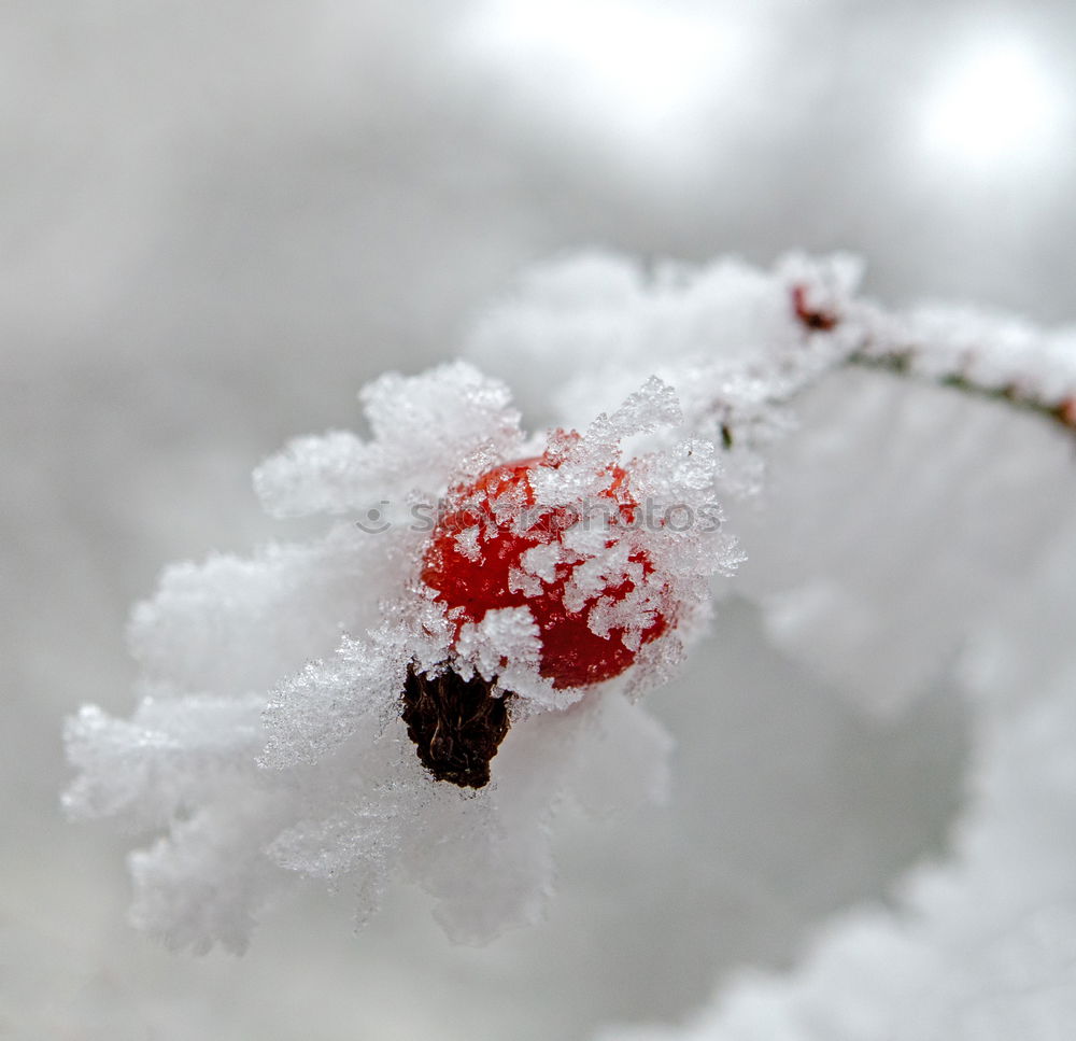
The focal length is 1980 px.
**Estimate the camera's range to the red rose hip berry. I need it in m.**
Close to 0.099 m.

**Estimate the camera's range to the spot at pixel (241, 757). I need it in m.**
Close to 0.110 m.

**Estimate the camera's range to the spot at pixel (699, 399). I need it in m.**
Close to 0.115 m.

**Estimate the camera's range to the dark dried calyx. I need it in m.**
Close to 0.101 m.

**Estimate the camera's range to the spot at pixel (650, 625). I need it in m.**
Close to 0.101 m.

